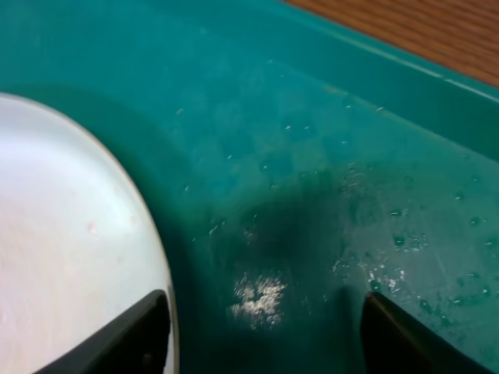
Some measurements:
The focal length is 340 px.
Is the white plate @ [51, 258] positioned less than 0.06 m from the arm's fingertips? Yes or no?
No
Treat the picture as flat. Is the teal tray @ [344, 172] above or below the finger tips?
Above
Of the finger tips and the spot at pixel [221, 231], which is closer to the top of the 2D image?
The spot at pixel [221, 231]
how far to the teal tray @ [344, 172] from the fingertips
0.06 m
